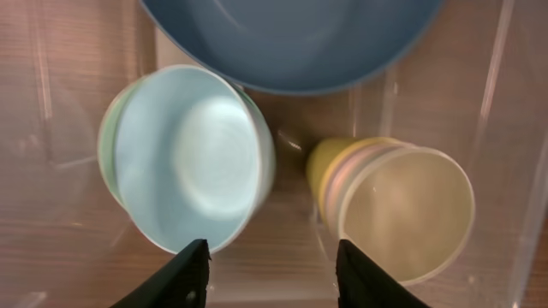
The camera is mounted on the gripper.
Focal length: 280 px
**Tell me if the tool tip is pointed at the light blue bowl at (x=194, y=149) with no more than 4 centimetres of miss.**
no

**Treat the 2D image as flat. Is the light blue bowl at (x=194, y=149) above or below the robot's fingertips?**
above

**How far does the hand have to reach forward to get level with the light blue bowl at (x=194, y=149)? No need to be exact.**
roughly 11 centimetres

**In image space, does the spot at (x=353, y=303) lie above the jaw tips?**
no

